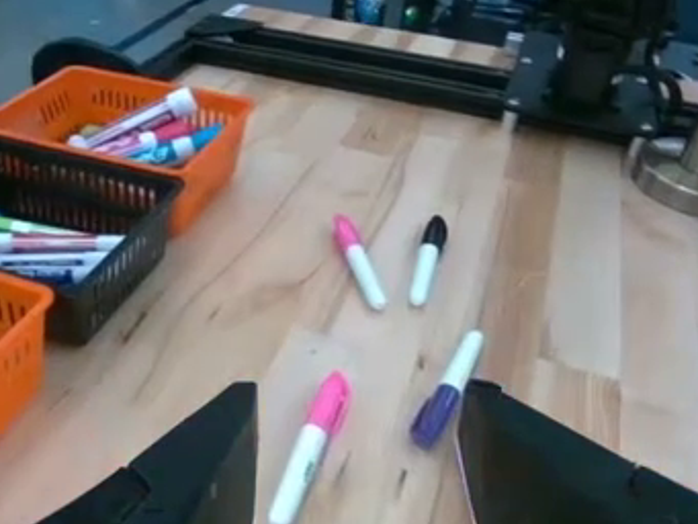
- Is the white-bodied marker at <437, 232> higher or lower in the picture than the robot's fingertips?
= higher
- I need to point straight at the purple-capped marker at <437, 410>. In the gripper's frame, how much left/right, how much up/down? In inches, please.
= 2.1 to the right; 4.0 down
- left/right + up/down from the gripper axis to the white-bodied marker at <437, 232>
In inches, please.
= 2.9 to the right; 1.9 down
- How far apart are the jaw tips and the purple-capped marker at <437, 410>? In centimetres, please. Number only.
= 21.4
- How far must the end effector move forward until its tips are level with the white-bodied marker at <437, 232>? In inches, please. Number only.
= 12.6
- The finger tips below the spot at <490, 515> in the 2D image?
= no
